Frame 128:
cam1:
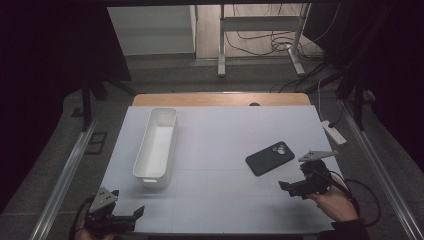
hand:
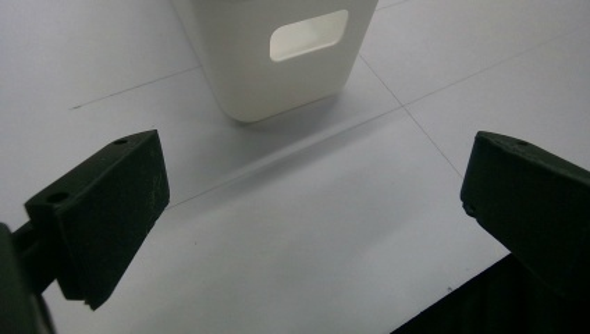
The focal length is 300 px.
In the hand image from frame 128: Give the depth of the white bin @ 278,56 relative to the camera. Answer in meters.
Around 0.146 m

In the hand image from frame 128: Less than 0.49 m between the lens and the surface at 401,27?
Yes

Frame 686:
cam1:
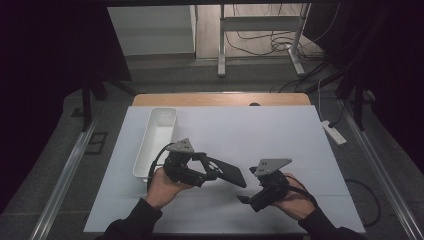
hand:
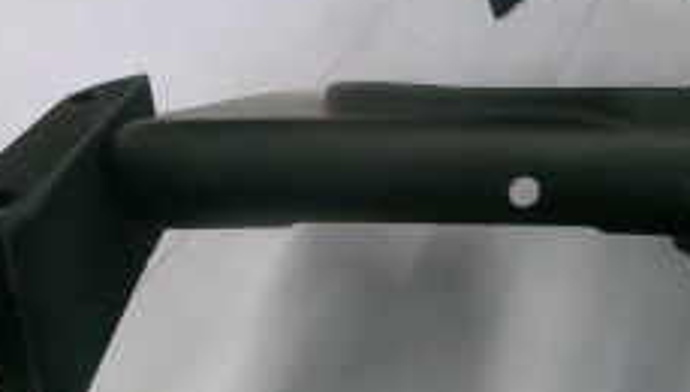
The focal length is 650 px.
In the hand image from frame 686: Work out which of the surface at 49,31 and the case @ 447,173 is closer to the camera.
The case @ 447,173

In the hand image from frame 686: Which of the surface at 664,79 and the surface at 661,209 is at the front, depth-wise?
The surface at 661,209

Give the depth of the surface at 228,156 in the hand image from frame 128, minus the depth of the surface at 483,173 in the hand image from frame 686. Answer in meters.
0.102 m

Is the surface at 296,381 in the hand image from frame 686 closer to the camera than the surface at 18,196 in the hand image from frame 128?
No

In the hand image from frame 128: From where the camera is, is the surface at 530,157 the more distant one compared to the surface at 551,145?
No

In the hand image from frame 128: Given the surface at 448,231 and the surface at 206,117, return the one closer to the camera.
The surface at 448,231

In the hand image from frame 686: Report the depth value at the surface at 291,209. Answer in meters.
Around 0.084 m

